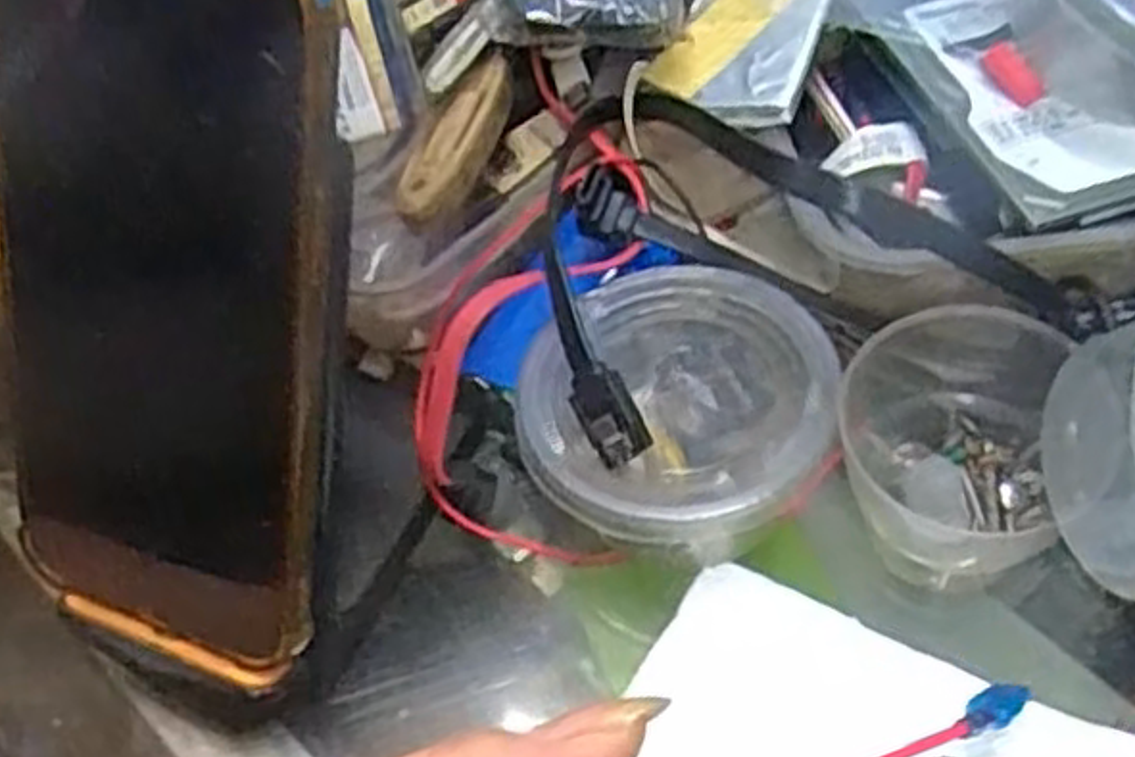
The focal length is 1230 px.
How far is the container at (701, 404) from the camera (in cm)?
31.8
